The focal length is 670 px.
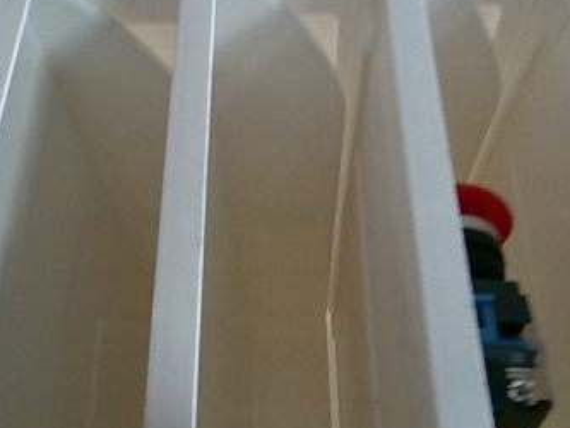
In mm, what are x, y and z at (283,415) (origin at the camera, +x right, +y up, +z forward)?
(-1, -120, 392)

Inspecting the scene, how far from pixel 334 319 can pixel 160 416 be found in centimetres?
26.1

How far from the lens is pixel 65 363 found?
25.0cm

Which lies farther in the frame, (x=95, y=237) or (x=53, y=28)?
(x=95, y=237)

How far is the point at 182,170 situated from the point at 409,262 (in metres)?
0.066

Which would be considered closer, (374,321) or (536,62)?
(374,321)

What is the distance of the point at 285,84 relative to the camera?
0.854 feet

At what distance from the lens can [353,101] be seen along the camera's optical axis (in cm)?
27.1

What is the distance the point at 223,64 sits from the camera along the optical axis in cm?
24.6

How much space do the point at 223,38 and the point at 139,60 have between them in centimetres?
3.7

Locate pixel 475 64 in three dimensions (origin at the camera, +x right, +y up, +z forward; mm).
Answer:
(74, 58, 270)

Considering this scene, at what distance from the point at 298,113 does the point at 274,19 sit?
4.4 cm

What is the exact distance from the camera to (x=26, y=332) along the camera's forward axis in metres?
0.214

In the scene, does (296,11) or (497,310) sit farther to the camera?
(296,11)

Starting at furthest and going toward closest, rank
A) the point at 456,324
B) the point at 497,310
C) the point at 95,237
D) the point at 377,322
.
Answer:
the point at 95,237 → the point at 377,322 → the point at 497,310 → the point at 456,324

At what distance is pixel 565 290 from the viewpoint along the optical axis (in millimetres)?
229

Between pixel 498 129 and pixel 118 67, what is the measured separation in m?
0.160

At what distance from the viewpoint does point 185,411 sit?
14.9cm

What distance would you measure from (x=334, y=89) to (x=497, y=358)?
131mm

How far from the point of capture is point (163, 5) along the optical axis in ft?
0.794

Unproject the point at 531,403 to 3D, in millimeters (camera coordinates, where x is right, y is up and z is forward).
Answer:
(62, -48, 173)

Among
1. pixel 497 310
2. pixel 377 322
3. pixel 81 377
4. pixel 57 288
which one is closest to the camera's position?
pixel 497 310

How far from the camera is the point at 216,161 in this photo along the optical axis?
226 mm
